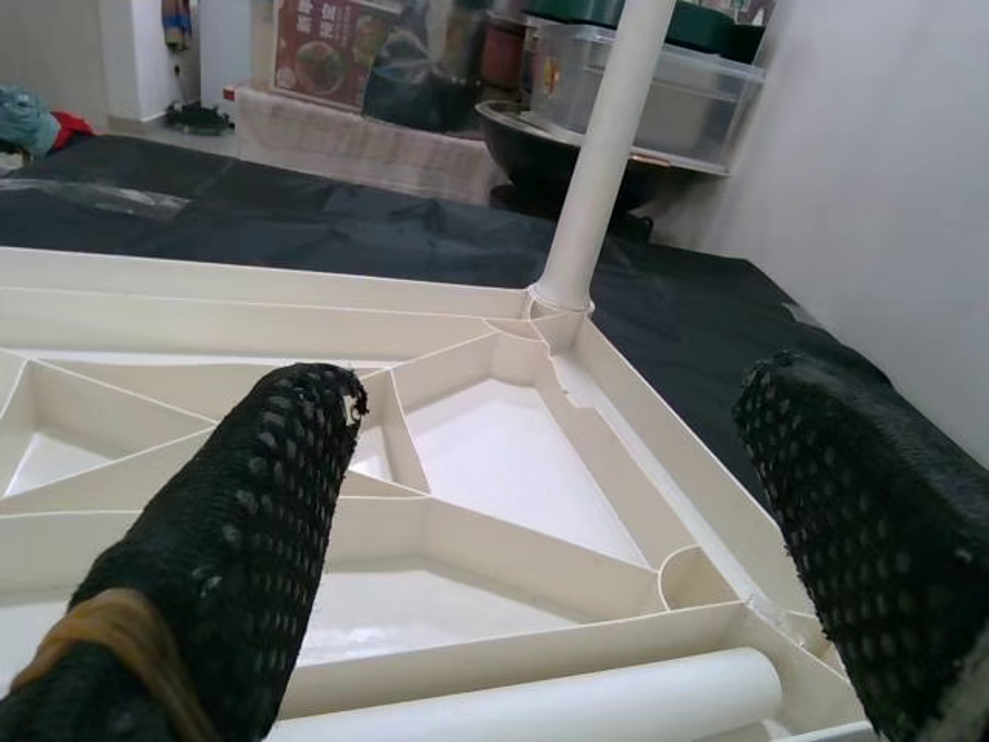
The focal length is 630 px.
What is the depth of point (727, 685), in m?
0.22
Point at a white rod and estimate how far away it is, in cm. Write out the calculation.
Position in the image: (564, 285)
Edges: (582, 144), (628, 157)
Size in pixels = sqrt((628 - 582)**2 + (157 - 144)**2) = 48 px
Physical size ~ 3.3 cm
Depth = focal length * physical size / size in pixels = 630 * 3.3 / 48 = 43.3 cm
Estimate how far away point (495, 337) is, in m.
0.42
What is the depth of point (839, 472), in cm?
7.5
